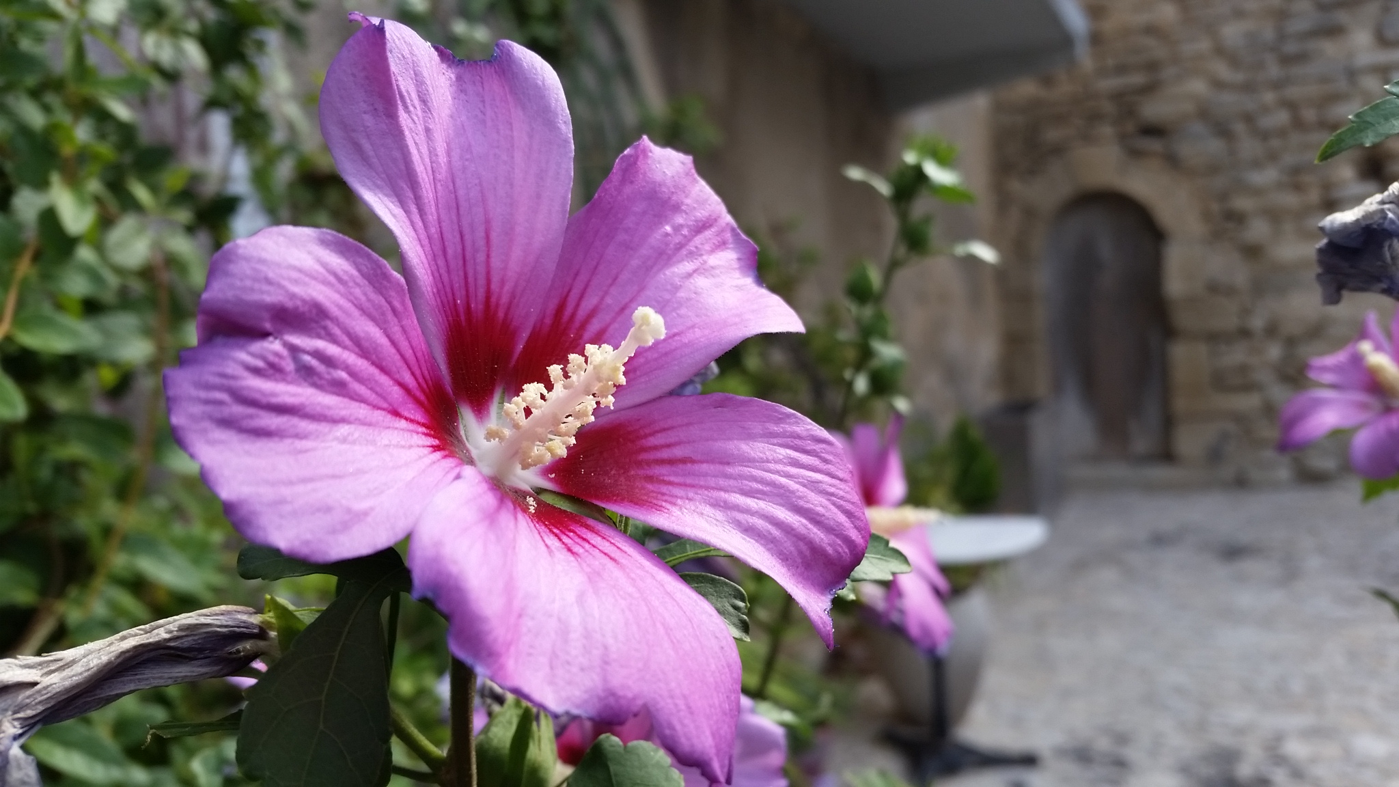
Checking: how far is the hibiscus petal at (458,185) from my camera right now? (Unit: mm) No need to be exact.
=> about 171 millimetres
